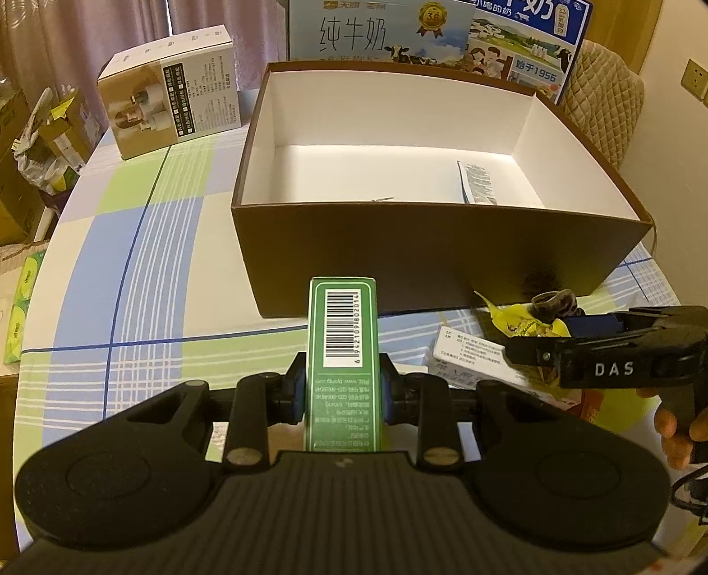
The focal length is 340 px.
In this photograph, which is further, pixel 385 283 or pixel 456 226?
pixel 385 283

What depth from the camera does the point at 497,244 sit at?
21.1cm

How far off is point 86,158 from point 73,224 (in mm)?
624

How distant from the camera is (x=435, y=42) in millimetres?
387

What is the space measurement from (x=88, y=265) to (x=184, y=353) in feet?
0.54

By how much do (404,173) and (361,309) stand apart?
282 millimetres

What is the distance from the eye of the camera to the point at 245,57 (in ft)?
3.38

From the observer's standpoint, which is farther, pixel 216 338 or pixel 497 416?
pixel 216 338

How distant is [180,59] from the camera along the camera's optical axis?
0.965 feet

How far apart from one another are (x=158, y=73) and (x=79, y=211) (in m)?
0.20

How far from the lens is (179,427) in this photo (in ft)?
0.22

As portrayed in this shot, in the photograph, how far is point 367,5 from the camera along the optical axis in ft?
1.04

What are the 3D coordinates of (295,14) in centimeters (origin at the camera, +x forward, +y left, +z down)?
(30.6, 6.9, -33.1)

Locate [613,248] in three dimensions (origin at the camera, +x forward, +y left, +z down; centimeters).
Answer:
(23.2, -22.9, -3.3)

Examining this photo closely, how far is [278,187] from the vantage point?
34.8 cm

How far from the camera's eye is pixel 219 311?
26.4 cm

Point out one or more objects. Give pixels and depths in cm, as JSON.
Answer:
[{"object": "brown box", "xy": [443, 262], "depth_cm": 22.3}, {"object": "tan carton", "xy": [172, 110], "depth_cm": 34.6}, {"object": "green carton", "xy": [342, 353], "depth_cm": 13.1}, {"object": "white carton", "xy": [474, 358], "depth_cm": 22.0}, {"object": "checked tablecloth", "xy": [141, 272], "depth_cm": 27.6}, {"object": "printed sachet", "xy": [477, 182], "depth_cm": 37.2}]

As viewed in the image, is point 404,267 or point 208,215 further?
point 208,215
